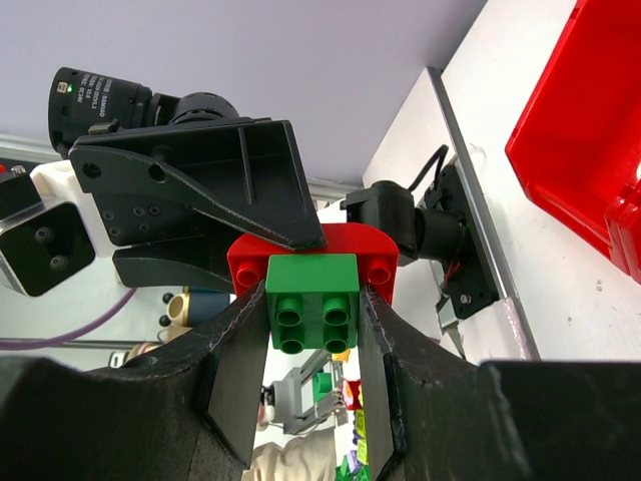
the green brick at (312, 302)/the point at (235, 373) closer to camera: The point at (235, 373)
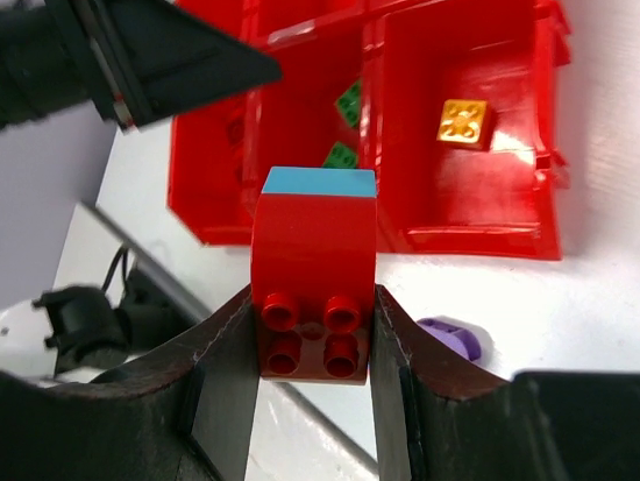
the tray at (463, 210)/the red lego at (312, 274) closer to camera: The red lego
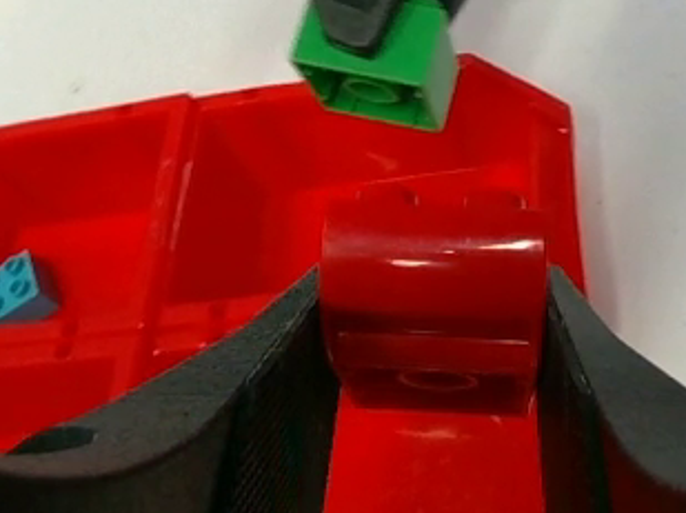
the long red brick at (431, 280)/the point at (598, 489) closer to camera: The point at (598, 489)
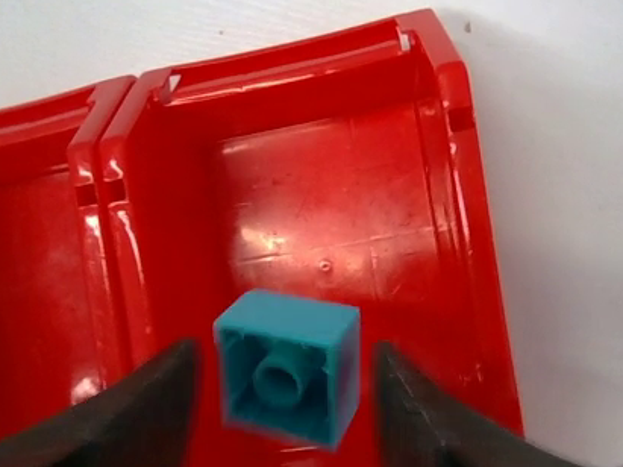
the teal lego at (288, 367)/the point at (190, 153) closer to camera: The teal lego at (288, 367)
